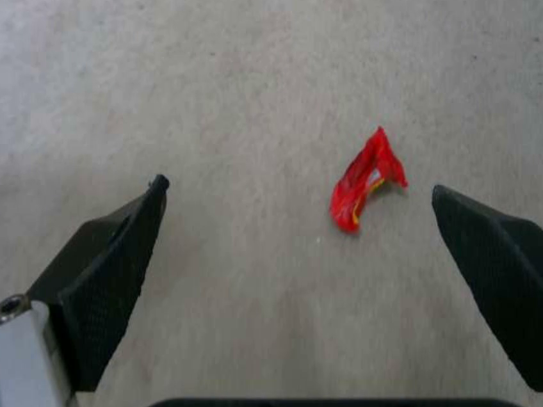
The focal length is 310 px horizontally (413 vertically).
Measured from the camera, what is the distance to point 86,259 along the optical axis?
0.271 ft

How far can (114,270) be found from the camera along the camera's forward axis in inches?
3.44

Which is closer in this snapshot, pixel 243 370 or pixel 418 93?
pixel 243 370

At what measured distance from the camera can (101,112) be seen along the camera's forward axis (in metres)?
0.322

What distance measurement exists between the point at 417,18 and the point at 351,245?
0.666 feet

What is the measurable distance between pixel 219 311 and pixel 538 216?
239 millimetres

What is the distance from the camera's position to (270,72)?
1.030 ft

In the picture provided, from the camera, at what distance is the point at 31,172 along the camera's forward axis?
0.303 m

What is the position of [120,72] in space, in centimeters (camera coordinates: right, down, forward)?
(-16.3, -10.6, 34.1)

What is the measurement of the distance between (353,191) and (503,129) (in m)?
0.134

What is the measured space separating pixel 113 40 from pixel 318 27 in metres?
0.234

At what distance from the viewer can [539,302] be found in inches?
2.88

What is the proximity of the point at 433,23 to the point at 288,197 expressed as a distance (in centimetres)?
20.5

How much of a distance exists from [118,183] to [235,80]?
132 millimetres

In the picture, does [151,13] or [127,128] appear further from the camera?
[151,13]

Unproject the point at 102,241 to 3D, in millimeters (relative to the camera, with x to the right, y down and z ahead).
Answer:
(-47, 8, 89)

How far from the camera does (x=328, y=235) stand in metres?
0.243

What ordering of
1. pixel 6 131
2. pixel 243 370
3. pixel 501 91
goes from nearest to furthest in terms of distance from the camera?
pixel 243 370 → pixel 501 91 → pixel 6 131

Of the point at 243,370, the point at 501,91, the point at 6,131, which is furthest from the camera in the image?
the point at 6,131

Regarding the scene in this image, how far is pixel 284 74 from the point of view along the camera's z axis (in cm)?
31.0

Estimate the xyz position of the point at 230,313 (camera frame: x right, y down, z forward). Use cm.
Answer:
(-2.9, 6.0, 23.0)

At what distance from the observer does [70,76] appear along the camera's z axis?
0.350 metres

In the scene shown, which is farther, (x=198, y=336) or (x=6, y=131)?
(x=6, y=131)
